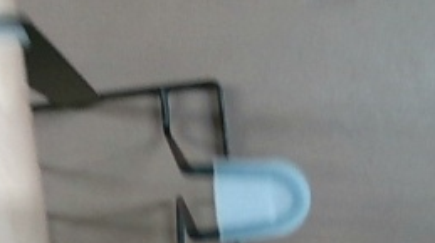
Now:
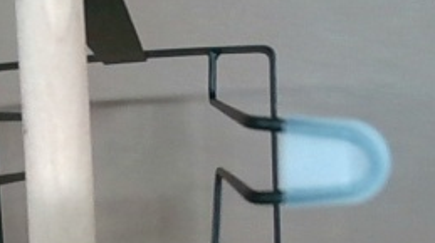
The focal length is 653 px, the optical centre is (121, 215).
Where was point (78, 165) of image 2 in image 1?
moved
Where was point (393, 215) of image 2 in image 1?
out of view
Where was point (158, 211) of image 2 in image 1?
out of view
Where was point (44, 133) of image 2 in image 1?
moved
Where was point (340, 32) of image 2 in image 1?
out of view
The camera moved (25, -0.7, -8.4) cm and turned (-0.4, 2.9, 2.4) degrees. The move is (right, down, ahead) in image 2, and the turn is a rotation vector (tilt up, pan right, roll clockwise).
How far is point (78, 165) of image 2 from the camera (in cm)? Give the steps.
Match in image 1: it moved, so can't triangulate
Estimated depth ≈ 12.2 cm
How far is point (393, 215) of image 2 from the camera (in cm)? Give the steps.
Match in image 1: out of view, so can't triangulate
Estimated depth ≈ 38.6 cm
